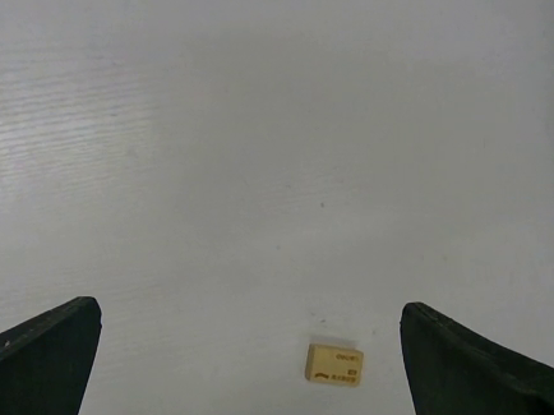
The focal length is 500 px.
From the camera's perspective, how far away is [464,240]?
0.342 meters

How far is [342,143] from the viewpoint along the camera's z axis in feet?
1.073

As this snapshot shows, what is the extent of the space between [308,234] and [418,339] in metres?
0.185

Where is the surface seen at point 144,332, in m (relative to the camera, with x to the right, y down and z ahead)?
(-0.077, 0.072, 0.282)

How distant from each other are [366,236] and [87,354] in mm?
219

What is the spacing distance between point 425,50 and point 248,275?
7.68 inches

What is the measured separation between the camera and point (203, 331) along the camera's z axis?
291mm

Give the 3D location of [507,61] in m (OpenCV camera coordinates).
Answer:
(0.164, -0.103, 0.366)

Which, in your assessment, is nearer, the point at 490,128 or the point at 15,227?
the point at 15,227

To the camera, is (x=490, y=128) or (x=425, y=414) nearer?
(x=425, y=414)

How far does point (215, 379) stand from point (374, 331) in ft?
0.349

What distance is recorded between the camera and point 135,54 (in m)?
0.300

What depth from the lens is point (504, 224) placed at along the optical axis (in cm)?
35.1

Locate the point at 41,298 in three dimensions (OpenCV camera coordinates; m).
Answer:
(-0.131, 0.050, 0.271)

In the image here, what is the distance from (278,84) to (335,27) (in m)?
0.056

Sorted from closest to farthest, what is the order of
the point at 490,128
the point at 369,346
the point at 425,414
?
1. the point at 425,414
2. the point at 369,346
3. the point at 490,128

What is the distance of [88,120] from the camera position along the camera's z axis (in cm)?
28.9

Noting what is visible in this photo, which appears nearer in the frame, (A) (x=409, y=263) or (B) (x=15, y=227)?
(B) (x=15, y=227)

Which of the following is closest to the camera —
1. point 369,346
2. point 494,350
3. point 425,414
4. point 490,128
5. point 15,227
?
point 494,350

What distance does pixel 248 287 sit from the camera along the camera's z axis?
301 mm

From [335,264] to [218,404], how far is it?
11.1cm

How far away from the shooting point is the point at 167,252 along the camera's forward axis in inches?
11.46

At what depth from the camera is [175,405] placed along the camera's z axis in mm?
282
